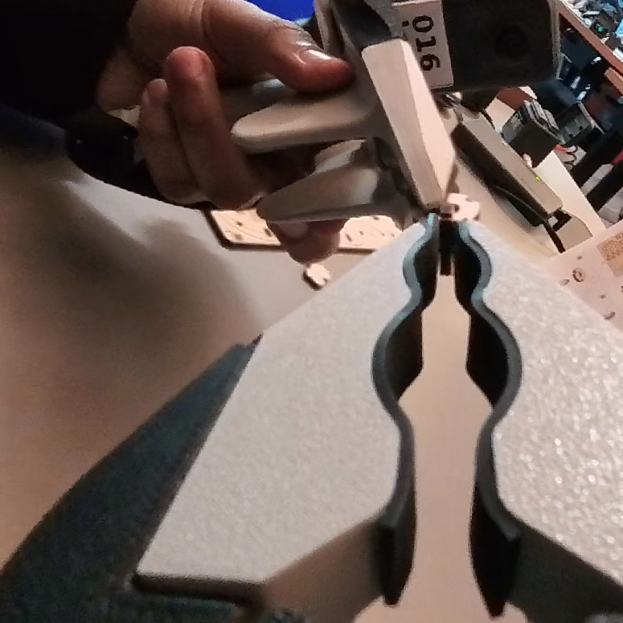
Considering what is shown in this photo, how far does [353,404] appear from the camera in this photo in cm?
8.6

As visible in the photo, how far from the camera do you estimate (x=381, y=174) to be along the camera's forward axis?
0.211 meters

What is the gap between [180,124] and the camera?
24.0 centimetres

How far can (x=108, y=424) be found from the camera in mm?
235

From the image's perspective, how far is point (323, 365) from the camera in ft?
0.307

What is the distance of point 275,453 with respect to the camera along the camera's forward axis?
8.1cm

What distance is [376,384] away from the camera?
89 millimetres
